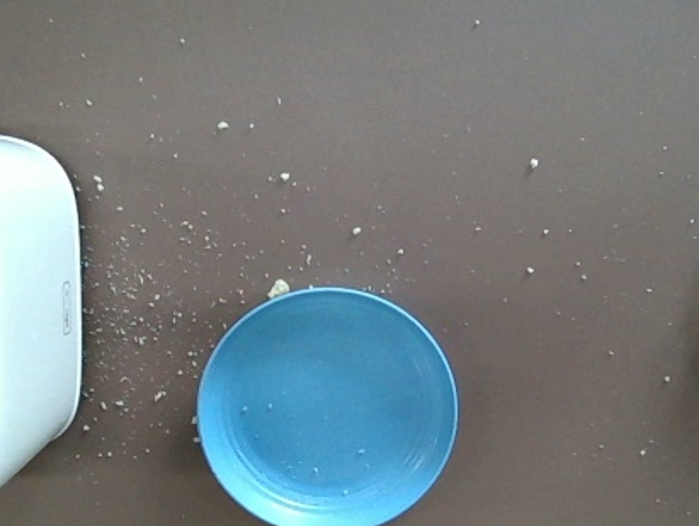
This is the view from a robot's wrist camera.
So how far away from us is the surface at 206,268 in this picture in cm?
49.7 centimetres
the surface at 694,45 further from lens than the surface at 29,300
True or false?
true
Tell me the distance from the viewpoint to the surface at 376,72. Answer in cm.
49.1 centimetres
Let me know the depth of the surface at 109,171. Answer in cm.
48.3 centimetres
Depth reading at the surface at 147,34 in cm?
47.5 centimetres
